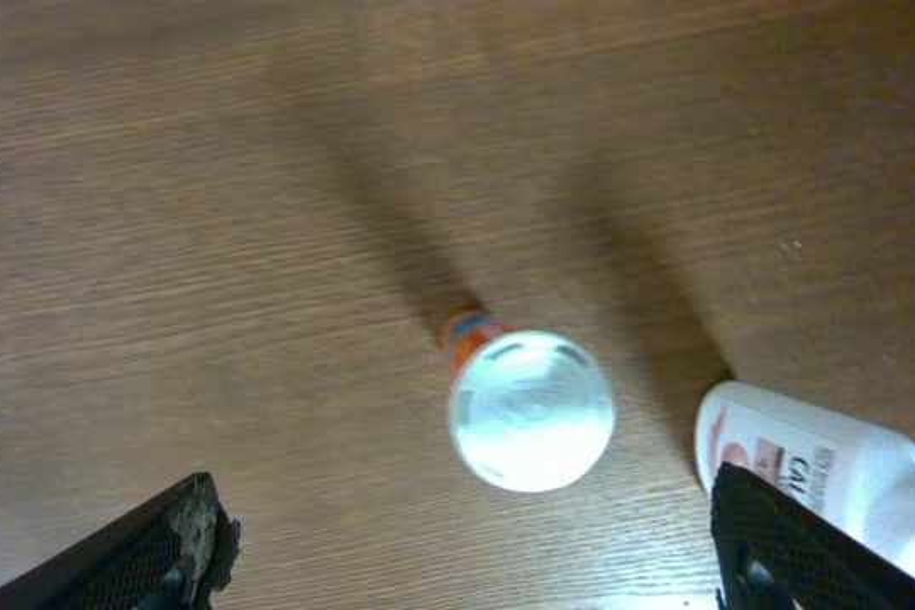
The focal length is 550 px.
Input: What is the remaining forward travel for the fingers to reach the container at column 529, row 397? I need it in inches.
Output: It's 1.0 inches.
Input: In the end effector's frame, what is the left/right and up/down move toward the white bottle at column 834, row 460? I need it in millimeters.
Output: It's 124 millimeters right and 46 millimeters down in the gripper's frame.
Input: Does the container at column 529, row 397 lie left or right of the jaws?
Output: Should be right.
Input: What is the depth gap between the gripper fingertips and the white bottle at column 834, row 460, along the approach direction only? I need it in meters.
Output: The white bottle at column 834, row 460: 0.066 meters.
